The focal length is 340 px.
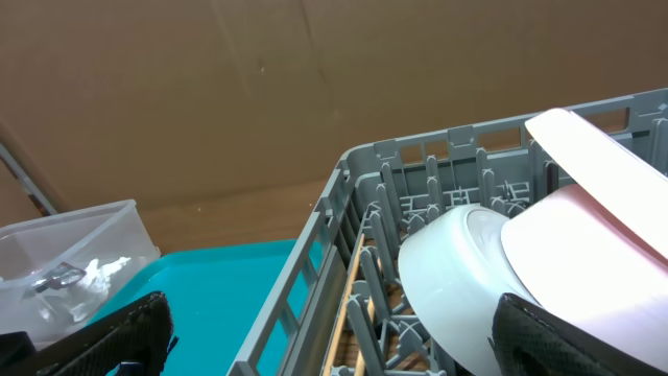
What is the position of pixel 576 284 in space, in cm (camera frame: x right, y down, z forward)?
(10.8, 4.3, 14.7)

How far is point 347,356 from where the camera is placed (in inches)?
11.50

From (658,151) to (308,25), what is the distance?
0.47m

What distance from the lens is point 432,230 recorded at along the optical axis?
206 mm

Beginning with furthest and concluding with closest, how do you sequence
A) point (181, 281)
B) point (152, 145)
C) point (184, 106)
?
1. point (152, 145)
2. point (184, 106)
3. point (181, 281)

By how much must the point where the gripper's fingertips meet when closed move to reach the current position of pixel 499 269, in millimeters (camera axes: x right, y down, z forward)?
(83, 6, 71)

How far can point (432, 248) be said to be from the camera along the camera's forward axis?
0.629ft

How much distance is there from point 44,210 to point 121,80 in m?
0.53

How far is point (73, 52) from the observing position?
0.65m

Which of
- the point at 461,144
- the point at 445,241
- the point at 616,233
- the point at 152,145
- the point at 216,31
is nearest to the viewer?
the point at 616,233

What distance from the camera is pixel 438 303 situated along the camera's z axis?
172 millimetres

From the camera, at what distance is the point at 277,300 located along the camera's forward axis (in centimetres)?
23.4

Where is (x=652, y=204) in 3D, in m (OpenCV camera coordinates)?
(0.132, 0.007, 0.137)

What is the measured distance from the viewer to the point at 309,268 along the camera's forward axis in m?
0.29

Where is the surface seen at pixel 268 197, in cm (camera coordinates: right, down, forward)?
(-11.9, 2.2, 65.0)

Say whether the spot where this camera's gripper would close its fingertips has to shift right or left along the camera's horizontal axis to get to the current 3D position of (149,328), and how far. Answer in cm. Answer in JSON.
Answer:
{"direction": "left", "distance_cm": 4.6}

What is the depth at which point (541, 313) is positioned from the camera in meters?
0.08

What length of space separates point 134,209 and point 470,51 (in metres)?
0.56

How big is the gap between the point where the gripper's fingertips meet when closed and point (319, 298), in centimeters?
20.4

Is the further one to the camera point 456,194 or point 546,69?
point 546,69

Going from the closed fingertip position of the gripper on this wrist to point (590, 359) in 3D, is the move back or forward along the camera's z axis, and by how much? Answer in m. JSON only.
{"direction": "back", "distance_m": 0.034}

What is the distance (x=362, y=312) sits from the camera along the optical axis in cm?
22.6

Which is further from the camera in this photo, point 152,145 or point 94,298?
point 152,145

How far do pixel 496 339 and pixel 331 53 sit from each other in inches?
20.54

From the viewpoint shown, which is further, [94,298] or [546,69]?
[546,69]

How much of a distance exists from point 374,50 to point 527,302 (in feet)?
1.67

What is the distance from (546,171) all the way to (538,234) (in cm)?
23.8
